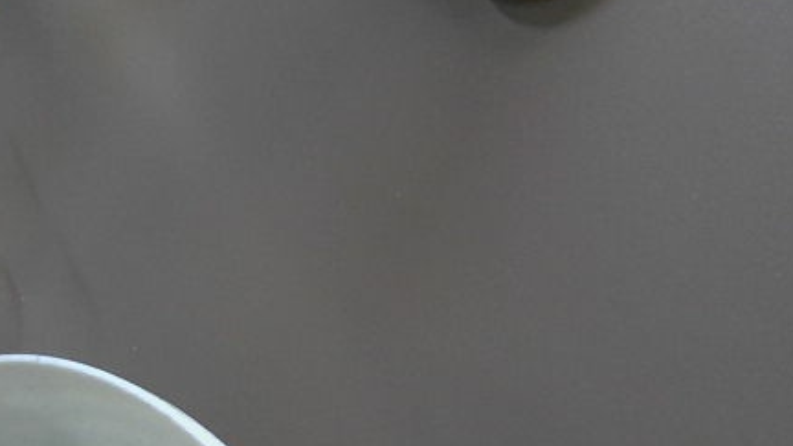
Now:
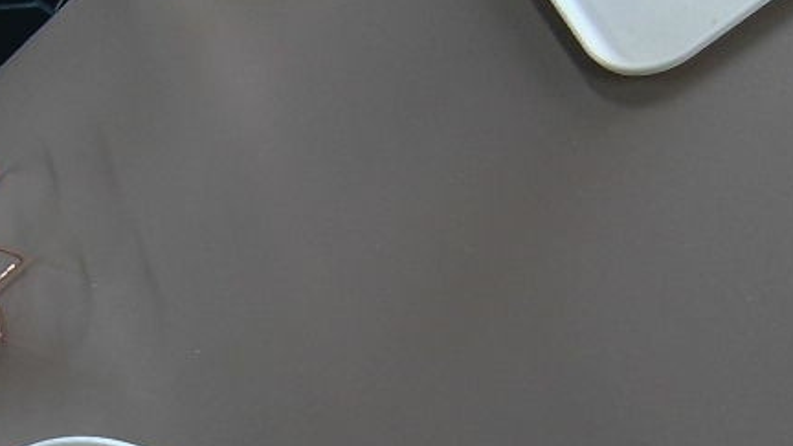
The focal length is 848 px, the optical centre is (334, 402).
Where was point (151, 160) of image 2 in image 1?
[68, 163]
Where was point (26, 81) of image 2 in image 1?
out of view
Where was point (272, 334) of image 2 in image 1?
[208, 319]
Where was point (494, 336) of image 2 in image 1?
[435, 283]
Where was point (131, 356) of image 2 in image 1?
hidden
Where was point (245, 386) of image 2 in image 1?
[185, 377]
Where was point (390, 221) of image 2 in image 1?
[315, 183]
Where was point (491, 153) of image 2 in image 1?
[409, 98]
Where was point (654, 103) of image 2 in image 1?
[568, 20]
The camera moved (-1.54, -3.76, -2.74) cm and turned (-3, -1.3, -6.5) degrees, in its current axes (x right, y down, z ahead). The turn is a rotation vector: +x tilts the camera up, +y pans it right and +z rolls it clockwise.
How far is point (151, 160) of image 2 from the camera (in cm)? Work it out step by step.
In image 1: (68, 163)
Lens distortion: small
Without the rotation = (68, 163) rotated by (3, 1.3, 6.5) degrees = (116, 88)
Disparity in y = 88 - 160 = -72 px
Pixels from centre = 88 - 402 = -314 px
Depth = (focal length × move down - pixels from centre × move ahead) / disparity = (848 × (-3.76) - (-314) × (-2.74)) / (-72) = (-3188.48 - 860.36) / (-72) = -4048.84 / (-72) = 56.2 cm
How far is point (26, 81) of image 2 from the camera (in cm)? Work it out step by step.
In image 1: out of view, so can't triangulate
Depth by eye ≈ 64.5 cm
